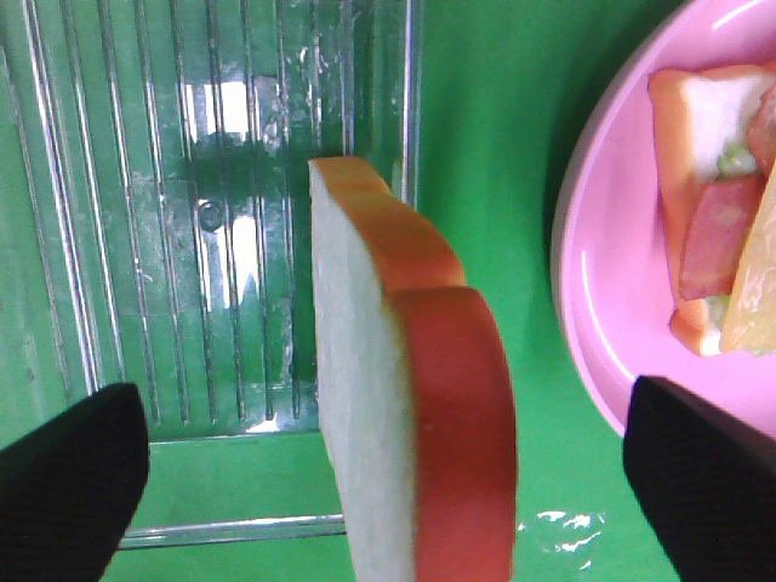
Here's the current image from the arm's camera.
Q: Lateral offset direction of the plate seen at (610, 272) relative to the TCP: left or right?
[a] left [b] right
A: b
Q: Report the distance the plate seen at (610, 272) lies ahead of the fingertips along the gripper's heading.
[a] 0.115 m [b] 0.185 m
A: a
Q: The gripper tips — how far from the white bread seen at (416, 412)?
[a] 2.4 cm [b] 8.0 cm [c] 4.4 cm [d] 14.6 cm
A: a
